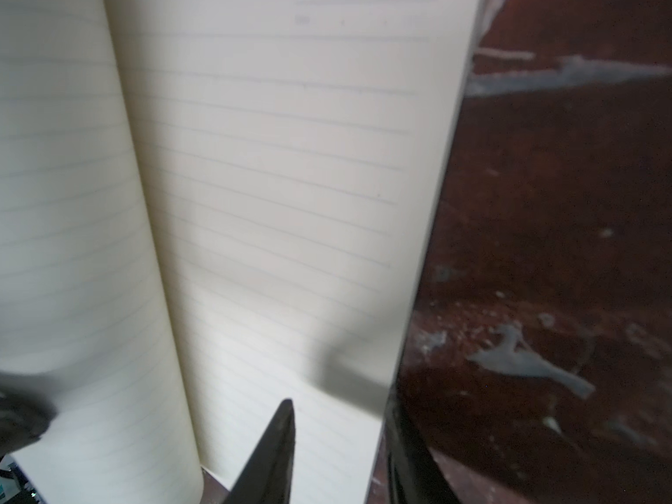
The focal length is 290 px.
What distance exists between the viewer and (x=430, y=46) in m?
0.064

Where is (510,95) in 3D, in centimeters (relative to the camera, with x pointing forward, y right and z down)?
(6.1, 3.7, -3.1)

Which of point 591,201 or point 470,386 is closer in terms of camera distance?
point 591,201

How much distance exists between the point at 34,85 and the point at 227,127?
0.135ft

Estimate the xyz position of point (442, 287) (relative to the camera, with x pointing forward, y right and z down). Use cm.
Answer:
(7.9, 2.8, 0.9)

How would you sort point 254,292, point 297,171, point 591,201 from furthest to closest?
point 254,292
point 297,171
point 591,201

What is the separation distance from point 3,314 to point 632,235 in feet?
0.502

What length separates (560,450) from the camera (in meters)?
0.076

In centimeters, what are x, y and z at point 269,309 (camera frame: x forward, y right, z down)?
(10.7, -2.4, 1.9)

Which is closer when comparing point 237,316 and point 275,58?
point 275,58

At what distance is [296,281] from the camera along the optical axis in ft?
0.319

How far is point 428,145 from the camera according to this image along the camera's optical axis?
0.229ft

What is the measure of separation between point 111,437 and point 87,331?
51 millimetres

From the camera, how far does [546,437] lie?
7.6 centimetres

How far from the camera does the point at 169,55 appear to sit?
83 mm

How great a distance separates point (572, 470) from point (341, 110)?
4.06 inches

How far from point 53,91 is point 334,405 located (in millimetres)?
116

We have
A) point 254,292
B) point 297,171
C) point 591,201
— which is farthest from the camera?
point 254,292

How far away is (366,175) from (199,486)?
19.0 centimetres

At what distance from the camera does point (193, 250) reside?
0.110m

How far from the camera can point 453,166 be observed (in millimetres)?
69

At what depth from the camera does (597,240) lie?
6.1 cm

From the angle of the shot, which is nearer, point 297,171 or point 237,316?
point 297,171
